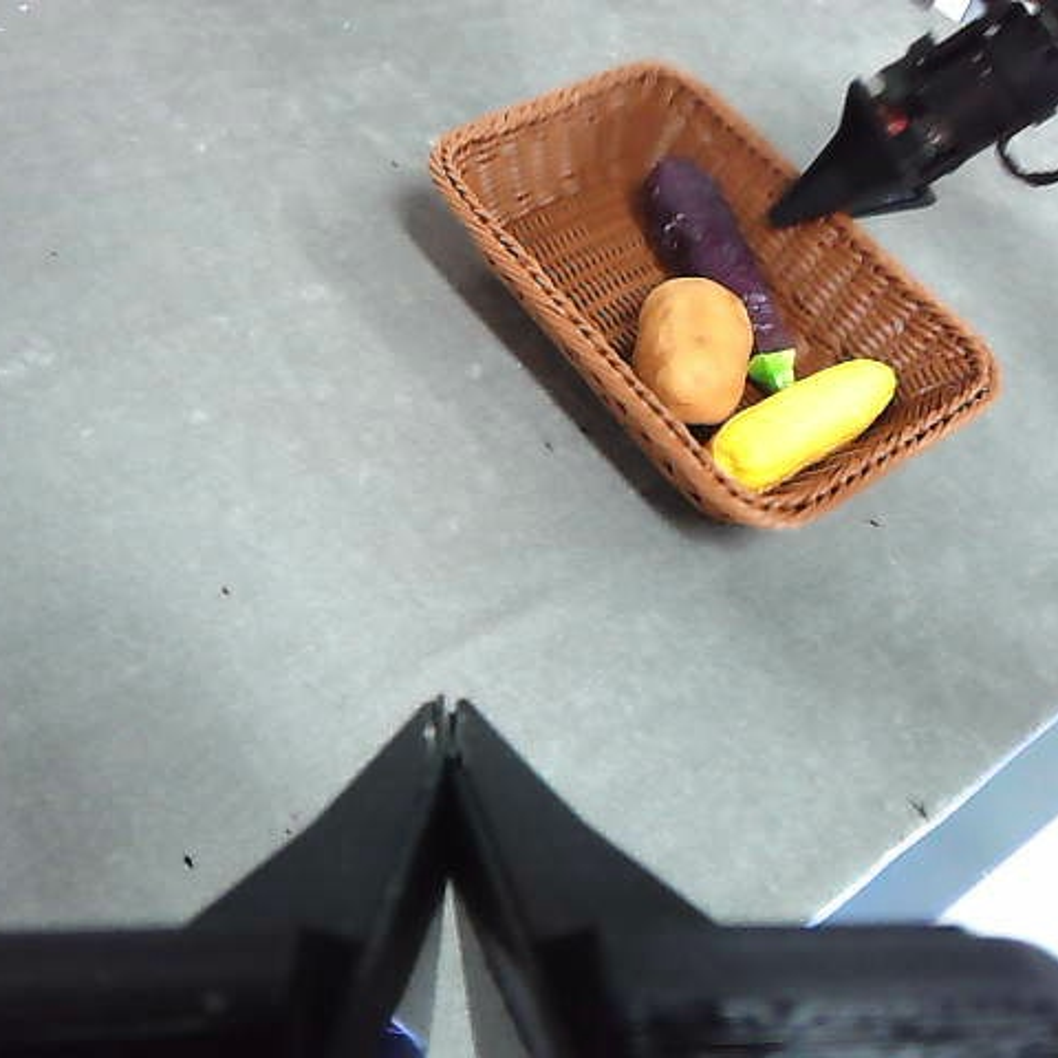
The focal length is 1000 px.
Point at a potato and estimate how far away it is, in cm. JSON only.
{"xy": [697, 331], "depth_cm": 50.4}
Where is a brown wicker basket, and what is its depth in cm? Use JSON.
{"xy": [545, 175], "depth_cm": 60.1}
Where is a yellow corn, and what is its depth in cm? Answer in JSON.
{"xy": [814, 417], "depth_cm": 50.1}
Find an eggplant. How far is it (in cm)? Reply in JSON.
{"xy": [697, 236], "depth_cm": 58.0}
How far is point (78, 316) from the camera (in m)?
0.54
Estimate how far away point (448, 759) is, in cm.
11.1
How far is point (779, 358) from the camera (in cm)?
53.4
